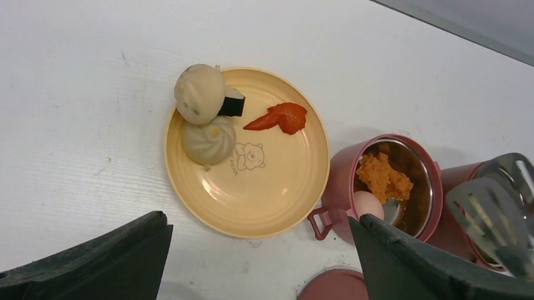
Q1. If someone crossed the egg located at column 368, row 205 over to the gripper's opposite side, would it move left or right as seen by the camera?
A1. Left

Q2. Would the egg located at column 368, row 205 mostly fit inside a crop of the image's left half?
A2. No

